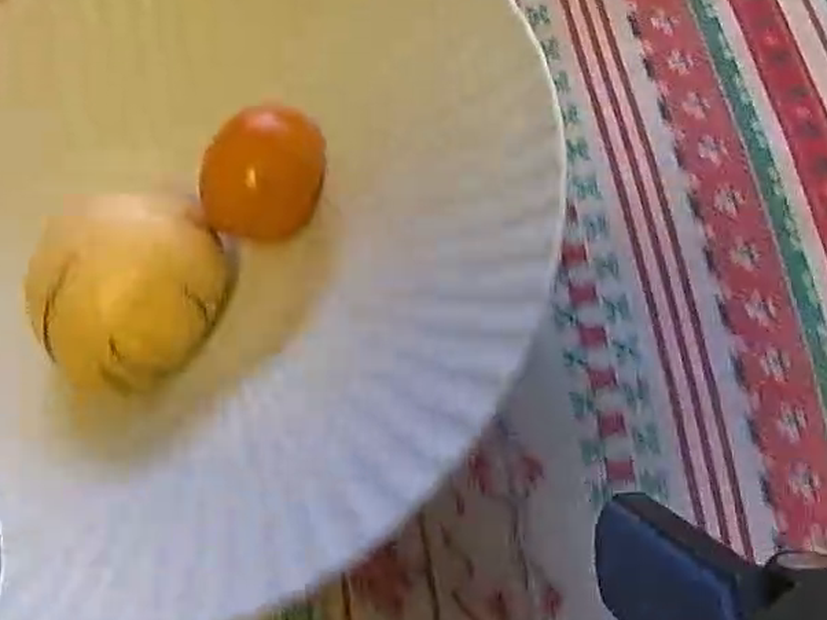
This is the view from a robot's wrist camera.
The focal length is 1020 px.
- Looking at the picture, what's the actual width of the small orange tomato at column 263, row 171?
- 0.031 meters.
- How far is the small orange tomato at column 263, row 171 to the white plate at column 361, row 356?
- 0.055 meters.
